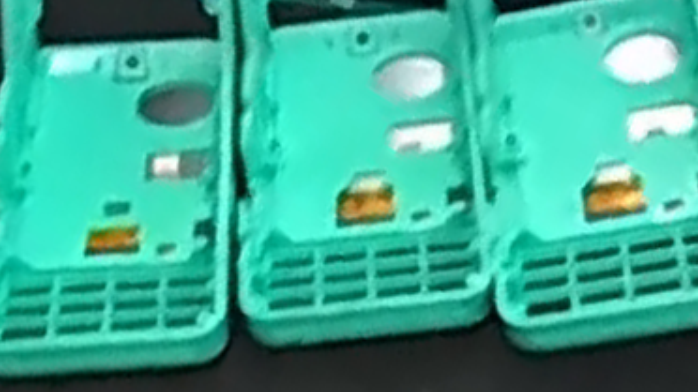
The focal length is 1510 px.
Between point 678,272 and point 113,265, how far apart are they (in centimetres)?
17.0

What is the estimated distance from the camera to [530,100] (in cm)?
50.0

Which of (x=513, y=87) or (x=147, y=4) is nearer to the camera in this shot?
(x=513, y=87)

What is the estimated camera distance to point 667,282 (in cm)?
42.9

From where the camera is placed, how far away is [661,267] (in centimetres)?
43.5

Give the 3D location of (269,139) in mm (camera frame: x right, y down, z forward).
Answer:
(-26, -19, 501)

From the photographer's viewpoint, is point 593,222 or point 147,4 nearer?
point 593,222

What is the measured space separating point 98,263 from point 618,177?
162mm

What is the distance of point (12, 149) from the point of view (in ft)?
1.633

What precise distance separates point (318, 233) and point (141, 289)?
0.184ft

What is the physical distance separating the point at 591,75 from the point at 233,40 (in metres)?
0.123

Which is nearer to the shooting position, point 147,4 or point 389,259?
point 389,259

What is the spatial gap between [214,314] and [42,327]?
0.056m

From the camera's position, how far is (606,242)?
17.55 inches

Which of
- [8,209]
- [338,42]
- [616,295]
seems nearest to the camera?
[616,295]

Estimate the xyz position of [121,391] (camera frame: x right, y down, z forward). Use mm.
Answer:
(-64, 55, 432)

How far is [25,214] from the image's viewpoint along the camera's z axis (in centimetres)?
48.2

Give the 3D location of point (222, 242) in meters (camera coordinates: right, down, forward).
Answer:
(-0.038, 0.014, 0.452)

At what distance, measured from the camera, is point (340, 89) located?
1.709ft

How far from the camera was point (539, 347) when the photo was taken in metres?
0.421

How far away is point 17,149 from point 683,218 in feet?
0.711

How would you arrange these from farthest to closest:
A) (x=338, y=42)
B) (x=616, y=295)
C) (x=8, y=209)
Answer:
1. (x=338, y=42)
2. (x=8, y=209)
3. (x=616, y=295)

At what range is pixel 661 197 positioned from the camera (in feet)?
1.477
